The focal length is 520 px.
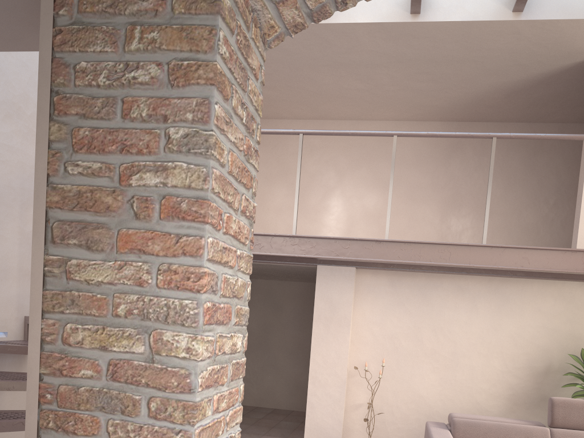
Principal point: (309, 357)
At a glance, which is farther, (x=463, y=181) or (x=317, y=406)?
(x=463, y=181)

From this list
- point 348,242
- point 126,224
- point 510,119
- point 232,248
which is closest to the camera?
point 126,224

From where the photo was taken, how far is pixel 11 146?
3647 mm

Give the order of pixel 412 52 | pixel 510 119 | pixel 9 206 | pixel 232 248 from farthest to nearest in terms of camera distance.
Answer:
1. pixel 510 119
2. pixel 412 52
3. pixel 9 206
4. pixel 232 248

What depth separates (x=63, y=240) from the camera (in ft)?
4.14

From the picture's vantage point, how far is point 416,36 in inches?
197

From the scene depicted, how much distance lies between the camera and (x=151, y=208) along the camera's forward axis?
1.22 m

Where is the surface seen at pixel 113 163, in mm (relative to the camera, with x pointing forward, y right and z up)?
(1233, -467, 462)

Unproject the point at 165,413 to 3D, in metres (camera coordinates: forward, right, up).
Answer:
(1.24, -0.35, -0.14)

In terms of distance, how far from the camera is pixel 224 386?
1.45m

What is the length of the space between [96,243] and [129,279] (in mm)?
121

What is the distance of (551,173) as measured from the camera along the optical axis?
682 centimetres

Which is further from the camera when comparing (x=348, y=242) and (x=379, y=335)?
(x=379, y=335)

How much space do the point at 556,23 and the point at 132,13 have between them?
4840 mm

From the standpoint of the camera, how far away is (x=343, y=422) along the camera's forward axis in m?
5.56

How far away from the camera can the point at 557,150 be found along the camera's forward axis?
6792 millimetres

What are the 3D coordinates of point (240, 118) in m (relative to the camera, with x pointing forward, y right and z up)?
(1.37, -0.18, 0.63)

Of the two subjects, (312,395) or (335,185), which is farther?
(335,185)

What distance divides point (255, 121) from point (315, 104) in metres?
5.90

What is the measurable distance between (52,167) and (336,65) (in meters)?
5.31

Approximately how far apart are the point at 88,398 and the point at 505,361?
4.79 m

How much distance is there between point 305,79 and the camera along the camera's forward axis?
6.08 m

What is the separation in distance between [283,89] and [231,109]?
575cm
